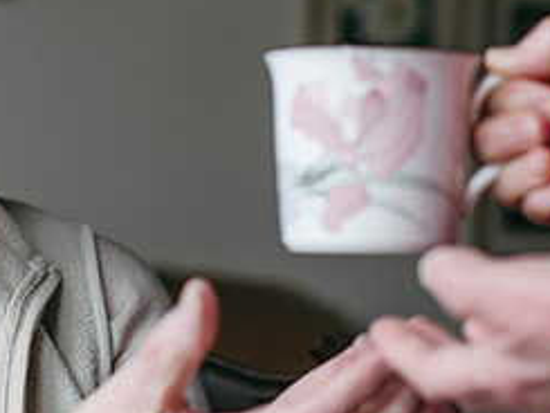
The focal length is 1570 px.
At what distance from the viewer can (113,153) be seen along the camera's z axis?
3.16m

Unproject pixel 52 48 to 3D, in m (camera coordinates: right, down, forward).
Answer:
(-0.44, -0.31, 3.05)

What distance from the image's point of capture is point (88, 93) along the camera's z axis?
3114 millimetres

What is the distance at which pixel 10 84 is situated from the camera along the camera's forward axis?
9.85 ft

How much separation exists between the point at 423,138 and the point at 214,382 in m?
0.60

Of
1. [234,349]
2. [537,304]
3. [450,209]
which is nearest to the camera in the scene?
[537,304]

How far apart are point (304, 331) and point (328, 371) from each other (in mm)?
2142

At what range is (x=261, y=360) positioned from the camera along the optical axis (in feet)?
10.0

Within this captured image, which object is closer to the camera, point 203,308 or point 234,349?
point 203,308

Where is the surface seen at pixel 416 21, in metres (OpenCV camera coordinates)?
(0.31, -0.41, 3.52)

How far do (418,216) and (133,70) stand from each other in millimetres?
2319

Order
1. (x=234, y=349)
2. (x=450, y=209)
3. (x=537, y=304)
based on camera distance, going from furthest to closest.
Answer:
(x=234, y=349), (x=450, y=209), (x=537, y=304)

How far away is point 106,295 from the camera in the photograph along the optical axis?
142cm

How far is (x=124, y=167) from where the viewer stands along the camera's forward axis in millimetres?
3181

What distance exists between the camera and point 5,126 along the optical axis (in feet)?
9.85

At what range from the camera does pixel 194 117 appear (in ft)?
10.7

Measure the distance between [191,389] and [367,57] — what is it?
0.57 meters

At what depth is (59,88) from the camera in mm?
3070

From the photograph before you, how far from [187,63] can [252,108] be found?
18 cm

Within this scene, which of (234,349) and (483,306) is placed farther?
(234,349)

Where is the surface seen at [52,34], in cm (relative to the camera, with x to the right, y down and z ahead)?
(-44, -34, 305)

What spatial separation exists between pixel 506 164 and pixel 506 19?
2.74 meters
